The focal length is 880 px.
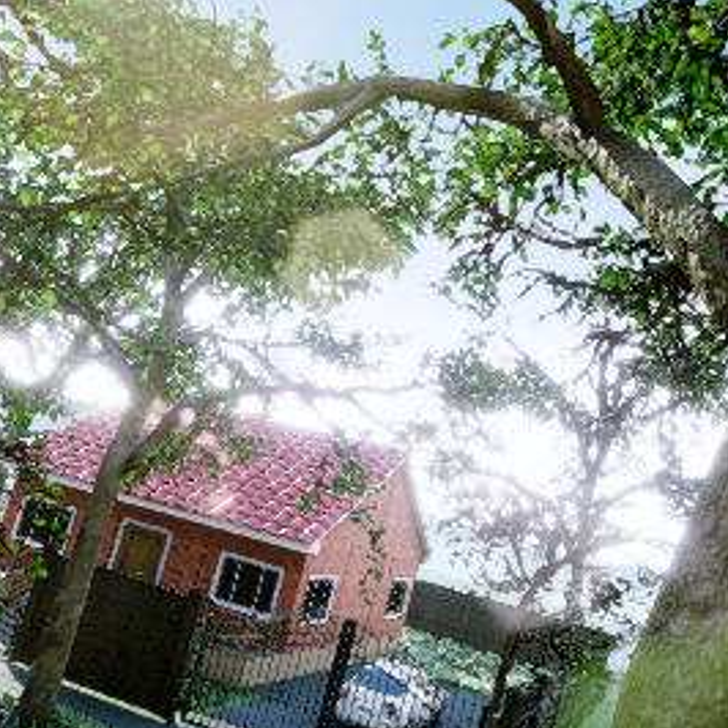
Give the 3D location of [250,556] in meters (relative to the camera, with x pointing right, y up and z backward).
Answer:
(-2.98, -5.32, -24.01)

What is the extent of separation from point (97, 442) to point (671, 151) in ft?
75.3

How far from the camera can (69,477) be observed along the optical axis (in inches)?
1021

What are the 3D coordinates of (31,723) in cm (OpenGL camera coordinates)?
(-572, -632, -1556)

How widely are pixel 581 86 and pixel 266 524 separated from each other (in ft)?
65.7

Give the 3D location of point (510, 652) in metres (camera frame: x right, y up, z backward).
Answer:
(3.02, -5.87, -17.34)

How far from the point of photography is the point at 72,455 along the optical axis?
2712 cm

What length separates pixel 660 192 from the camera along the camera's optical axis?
163 inches

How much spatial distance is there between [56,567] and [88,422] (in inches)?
422

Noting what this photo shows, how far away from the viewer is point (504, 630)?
37.9 m

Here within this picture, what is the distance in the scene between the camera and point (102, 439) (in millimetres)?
28311

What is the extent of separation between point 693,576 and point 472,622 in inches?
1474

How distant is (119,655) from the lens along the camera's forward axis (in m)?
18.4

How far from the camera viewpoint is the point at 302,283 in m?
10.6

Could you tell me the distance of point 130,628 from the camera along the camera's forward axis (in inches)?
727

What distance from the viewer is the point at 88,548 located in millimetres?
16296
